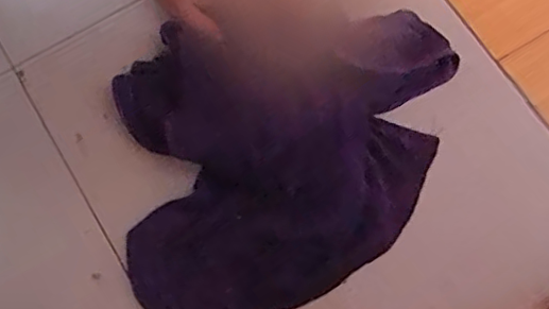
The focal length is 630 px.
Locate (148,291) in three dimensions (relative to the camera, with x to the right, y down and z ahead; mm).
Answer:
(-109, 118, 535)

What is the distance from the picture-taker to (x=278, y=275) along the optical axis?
514mm

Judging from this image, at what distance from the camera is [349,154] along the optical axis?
53.2cm

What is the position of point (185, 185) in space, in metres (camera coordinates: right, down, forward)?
(-0.080, 0.028, 0.558)

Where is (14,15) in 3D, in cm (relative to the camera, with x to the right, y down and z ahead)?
(-25.9, -13.8, 62.8)

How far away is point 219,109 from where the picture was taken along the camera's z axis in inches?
21.89

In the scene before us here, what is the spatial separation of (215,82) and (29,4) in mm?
220

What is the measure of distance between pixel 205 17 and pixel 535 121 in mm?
325

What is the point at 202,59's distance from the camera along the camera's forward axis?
57.4 centimetres

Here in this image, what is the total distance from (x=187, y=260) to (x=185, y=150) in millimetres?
97

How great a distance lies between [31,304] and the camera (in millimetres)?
537

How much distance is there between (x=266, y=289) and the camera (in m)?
0.51

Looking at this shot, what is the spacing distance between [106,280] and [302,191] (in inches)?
7.50

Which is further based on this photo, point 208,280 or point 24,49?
point 24,49

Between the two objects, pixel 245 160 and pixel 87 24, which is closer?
pixel 245 160

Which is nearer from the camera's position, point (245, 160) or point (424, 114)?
point (245, 160)

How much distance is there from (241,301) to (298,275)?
54 millimetres

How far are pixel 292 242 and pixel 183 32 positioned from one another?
8.77 inches

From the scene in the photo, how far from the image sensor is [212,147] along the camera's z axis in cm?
54.9

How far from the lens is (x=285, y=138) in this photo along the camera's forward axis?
53.2 cm

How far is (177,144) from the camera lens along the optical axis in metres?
0.56
